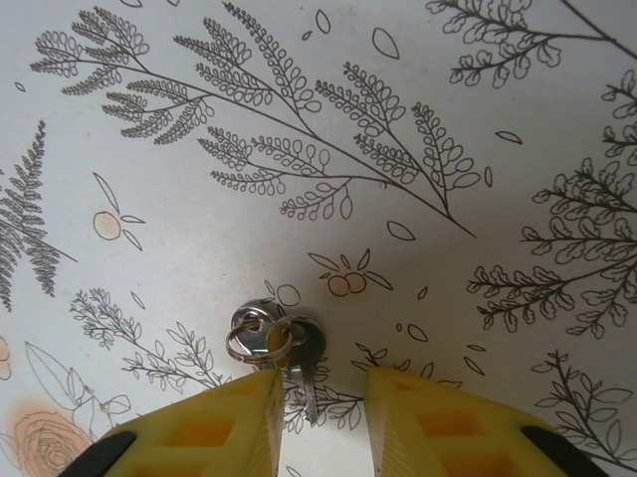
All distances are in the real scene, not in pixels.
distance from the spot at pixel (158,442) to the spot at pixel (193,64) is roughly 7.5 cm
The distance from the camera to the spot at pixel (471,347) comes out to 8.4 cm.
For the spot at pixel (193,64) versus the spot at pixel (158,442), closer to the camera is the spot at pixel (158,442).
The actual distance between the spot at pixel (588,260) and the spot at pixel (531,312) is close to 1.5 cm.
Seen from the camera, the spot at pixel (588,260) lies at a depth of 7.4 cm.
